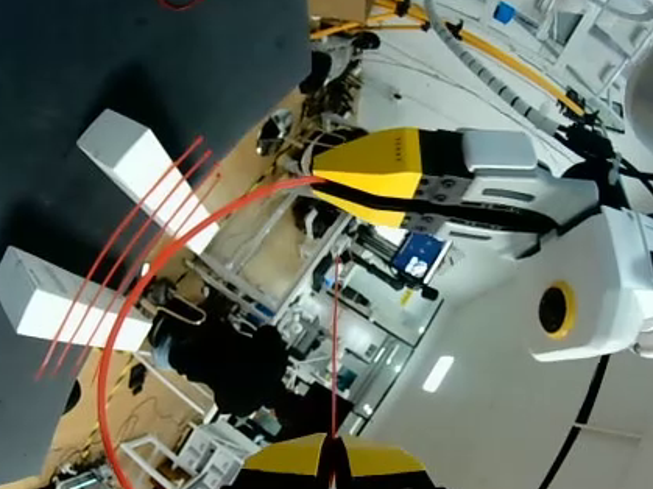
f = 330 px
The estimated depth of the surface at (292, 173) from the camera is 2443 millimetres.
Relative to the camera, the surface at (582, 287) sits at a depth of 112 millimetres.
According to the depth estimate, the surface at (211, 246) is 2301 millimetres from the camera.
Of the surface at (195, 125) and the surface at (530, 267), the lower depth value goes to the surface at (530, 267).
